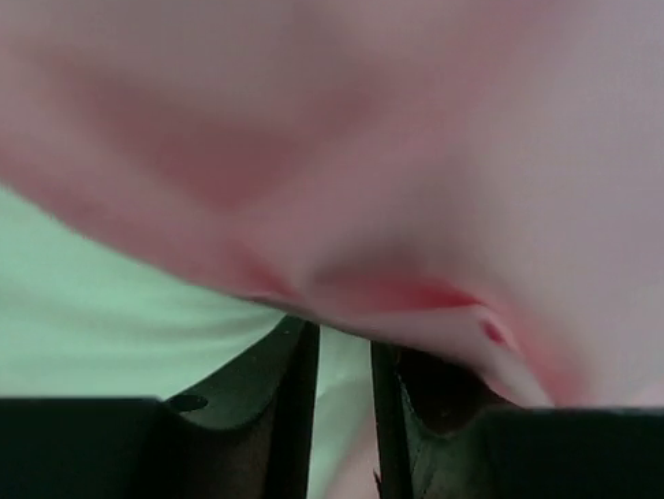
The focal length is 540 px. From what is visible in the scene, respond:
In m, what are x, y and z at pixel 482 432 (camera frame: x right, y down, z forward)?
(0.011, 0.013, 0.039)

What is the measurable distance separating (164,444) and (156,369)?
4.59 inches

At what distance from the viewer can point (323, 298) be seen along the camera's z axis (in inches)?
5.41

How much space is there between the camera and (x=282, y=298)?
0.140 m

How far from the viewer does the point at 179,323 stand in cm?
14.0

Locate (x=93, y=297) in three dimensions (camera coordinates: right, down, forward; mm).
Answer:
(-58, 12, 133)

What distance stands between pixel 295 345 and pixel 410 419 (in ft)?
0.133

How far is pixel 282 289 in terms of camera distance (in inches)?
5.49

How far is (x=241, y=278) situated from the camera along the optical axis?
13.8 centimetres

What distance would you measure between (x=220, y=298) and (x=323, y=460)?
0.059m

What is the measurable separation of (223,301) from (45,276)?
4.2 cm

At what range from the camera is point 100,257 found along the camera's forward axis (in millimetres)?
131

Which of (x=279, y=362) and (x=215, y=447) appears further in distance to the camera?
(x=279, y=362)

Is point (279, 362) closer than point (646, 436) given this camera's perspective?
No

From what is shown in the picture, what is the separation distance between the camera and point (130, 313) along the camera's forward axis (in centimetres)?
13.6

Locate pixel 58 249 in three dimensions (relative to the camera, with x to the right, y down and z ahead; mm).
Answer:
(-64, 0, 128)

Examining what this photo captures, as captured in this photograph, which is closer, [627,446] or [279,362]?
[627,446]

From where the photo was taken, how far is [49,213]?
0.126 m

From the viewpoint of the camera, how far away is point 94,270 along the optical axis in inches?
5.19

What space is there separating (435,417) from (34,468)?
0.048 meters

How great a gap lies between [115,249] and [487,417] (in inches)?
4.43
